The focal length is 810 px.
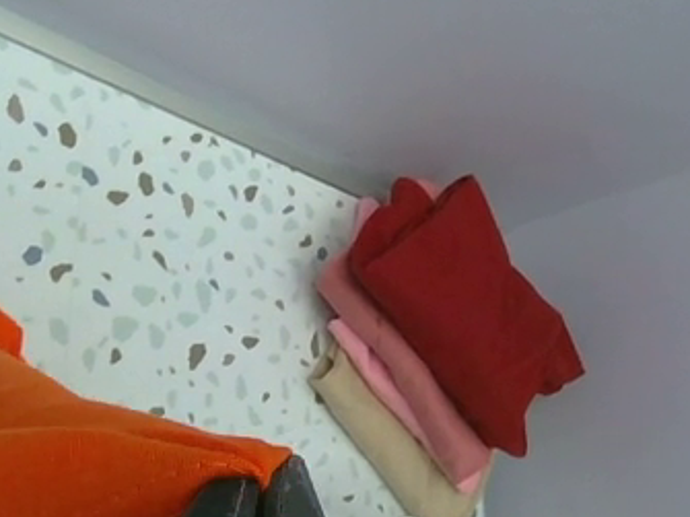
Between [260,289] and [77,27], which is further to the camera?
[260,289]

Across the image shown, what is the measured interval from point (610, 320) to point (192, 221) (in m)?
0.48

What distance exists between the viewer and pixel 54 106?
58.4 centimetres

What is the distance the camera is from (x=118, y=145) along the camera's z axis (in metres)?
0.62

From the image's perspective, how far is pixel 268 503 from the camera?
11.2 cm

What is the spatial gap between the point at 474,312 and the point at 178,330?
0.892 ft

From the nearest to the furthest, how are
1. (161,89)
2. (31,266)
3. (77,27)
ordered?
(31,266), (77,27), (161,89)

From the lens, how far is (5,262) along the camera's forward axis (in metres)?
0.52

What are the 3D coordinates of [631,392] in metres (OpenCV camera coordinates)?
(0.302, 0.142, 0.849)

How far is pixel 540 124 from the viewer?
778mm

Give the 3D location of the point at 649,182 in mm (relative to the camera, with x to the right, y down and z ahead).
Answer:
(331, -81, 897)

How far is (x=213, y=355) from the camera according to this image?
0.64 meters

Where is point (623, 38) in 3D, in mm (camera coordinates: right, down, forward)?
(220, -173, 663)

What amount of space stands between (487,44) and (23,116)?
35.9 cm

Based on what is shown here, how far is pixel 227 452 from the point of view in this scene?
13.6cm

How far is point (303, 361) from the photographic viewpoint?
71.0 centimetres

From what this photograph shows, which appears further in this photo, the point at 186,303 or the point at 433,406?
the point at 433,406

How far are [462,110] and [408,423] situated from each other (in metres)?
0.29

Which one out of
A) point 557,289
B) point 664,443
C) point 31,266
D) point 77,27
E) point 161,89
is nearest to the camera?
point 31,266

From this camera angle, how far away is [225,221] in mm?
682

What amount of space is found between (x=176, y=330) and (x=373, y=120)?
0.919 feet

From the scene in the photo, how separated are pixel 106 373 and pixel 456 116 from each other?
0.40 meters

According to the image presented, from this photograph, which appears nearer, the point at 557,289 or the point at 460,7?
the point at 460,7
